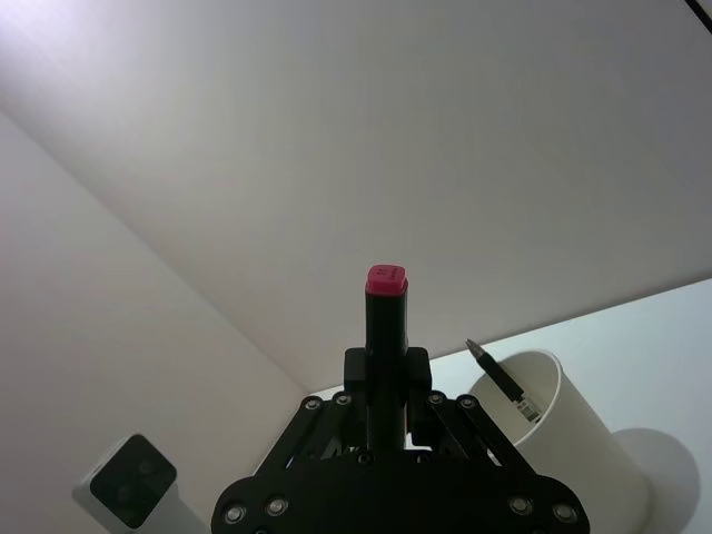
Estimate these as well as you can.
From where the picture was taken, the point at (76, 124) is about 79.1 cm away.
The distance between the lens and the point at (441, 485) is 10.6 cm.
Of the point at (226, 399) and the point at (691, 448), the one in front from the camera's view is the point at (691, 448).
In this image, the depth of the point at (22, 33) is roughly 69.5 cm.
Of the point at (629, 257) and the point at (132, 415), the one farther from the camera is the point at (132, 415).
The distance of the point at (132, 415) from the point at (22, 33) is about 69.9 cm.
distance from the point at (441, 485) to the point at (691, 448) is roughly 28.6 cm
